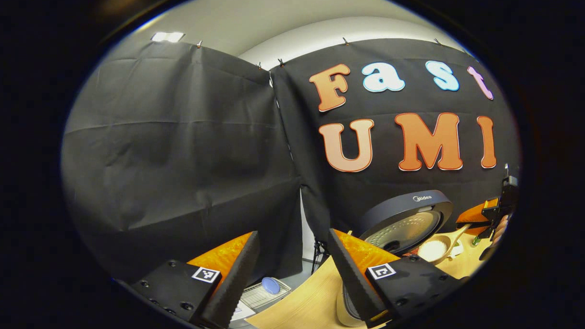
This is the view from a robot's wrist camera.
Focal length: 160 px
> Determine whether point x=392, y=114 is located at a distance greater than 50 inches from the camera. (Y/N)
N.
> Please report the distance between the lens and point x=298, y=215. (Unit: inches) Round it.
The camera's distance to point x=298, y=215 comes out to 45 inches.
> What's the depth to point x=236, y=61 (inches)? Round it.
From the lens, point x=236, y=61 is about 31 inches away.
> How much distance separates the camera from point x=382, y=150 (inches)? Round it.
Point x=382, y=150 is at a depth of 27 inches.
